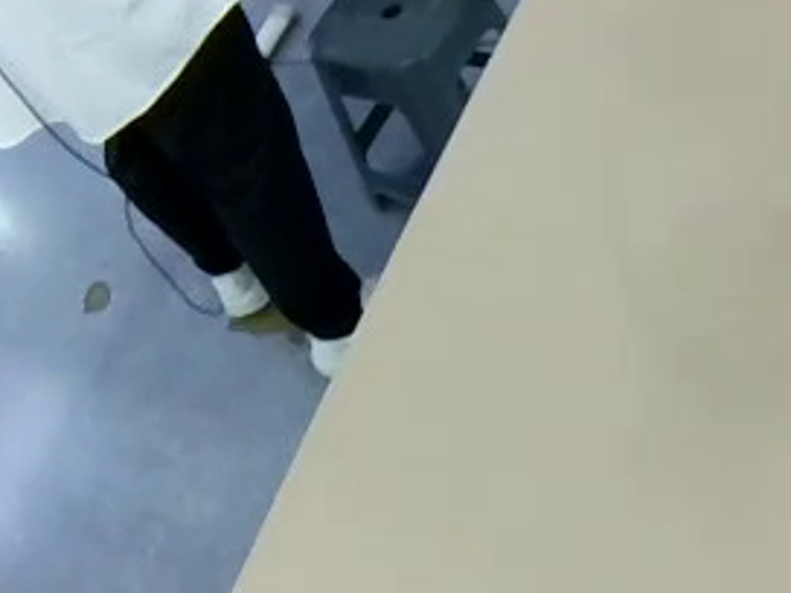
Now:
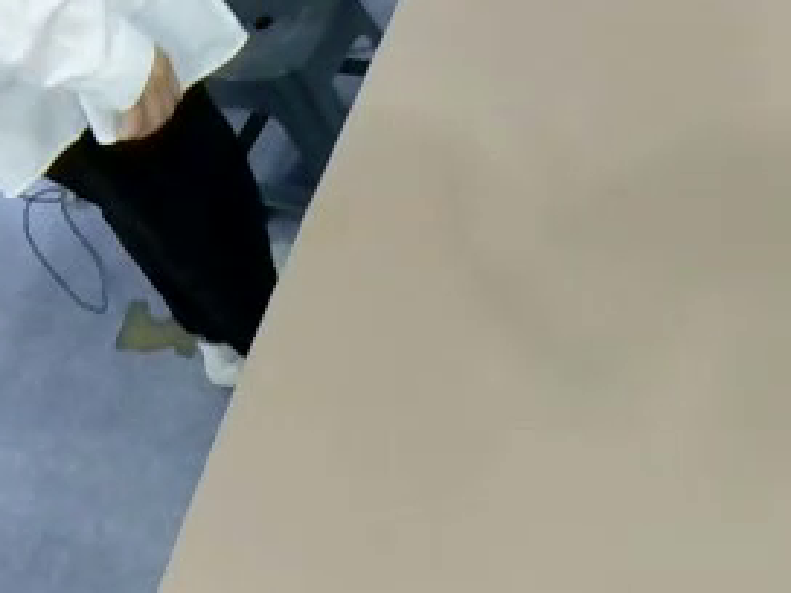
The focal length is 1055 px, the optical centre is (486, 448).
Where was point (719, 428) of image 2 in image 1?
out of view
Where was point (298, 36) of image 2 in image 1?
[426, 27]
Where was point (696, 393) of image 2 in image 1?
out of view
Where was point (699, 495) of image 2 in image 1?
out of view
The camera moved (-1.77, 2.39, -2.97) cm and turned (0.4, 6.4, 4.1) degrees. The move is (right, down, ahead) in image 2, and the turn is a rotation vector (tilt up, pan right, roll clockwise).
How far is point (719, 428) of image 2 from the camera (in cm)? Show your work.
Same point in image 1: out of view, so can't triangulate
Depth ≈ 73.1 cm
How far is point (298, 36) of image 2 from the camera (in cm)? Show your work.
Same point in image 1: (426, 27)
Lens distortion: too large to triangulate
Depth ≈ 167.5 cm
